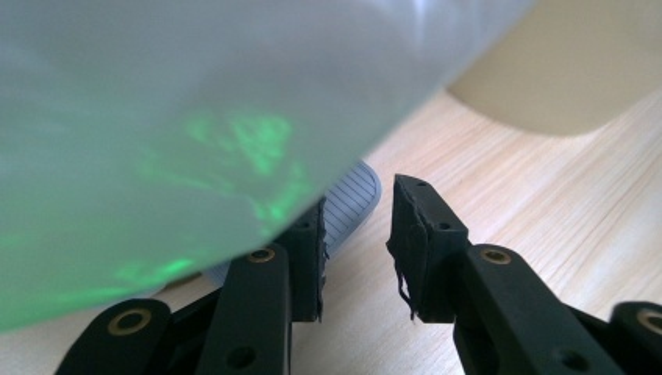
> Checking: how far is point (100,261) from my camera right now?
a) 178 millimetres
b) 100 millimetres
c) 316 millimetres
b
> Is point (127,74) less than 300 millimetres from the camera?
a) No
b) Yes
b
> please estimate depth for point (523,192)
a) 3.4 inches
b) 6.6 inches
b
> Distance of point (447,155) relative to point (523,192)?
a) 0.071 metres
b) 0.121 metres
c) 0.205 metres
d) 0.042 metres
d
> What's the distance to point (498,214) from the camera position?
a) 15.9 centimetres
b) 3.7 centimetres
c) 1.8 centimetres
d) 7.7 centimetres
a
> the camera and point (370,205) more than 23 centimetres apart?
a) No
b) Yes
a
